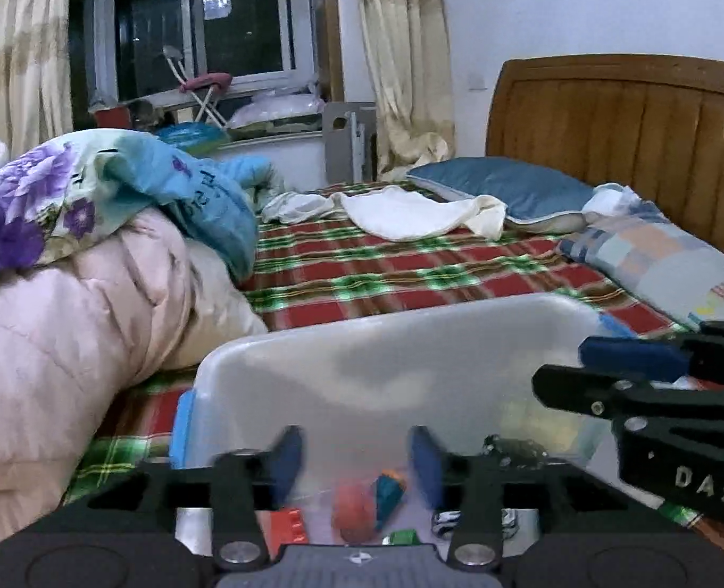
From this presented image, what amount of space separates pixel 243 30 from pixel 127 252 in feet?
7.823

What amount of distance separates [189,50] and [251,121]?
0.828 meters

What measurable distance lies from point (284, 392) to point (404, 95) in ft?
6.000

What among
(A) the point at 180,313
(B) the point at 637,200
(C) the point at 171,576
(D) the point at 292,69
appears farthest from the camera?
(D) the point at 292,69

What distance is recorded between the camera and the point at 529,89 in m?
1.237

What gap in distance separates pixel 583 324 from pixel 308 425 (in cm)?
20.7

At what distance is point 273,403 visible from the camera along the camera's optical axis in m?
0.246

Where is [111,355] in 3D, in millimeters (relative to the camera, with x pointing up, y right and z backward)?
(-54, -249, -335)

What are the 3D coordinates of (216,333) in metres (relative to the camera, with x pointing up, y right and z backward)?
(-0.043, -0.171, -0.443)

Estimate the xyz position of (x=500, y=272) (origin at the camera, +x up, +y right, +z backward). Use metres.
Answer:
(0.041, 0.239, -0.660)

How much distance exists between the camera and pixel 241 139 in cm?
186.4

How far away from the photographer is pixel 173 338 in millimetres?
407

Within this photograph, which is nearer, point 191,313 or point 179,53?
point 191,313

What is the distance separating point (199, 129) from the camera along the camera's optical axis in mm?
1739

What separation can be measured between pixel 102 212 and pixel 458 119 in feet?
6.178

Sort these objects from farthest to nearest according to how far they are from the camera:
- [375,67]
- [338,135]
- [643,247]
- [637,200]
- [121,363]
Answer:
[338,135] → [375,67] → [637,200] → [643,247] → [121,363]

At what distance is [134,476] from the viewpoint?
7.9cm

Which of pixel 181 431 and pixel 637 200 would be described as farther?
pixel 637 200

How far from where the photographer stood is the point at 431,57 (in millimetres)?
1761

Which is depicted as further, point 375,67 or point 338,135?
point 338,135

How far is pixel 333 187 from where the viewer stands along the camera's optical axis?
1403mm

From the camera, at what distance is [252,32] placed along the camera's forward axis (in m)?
2.053

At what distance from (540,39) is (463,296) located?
1257mm
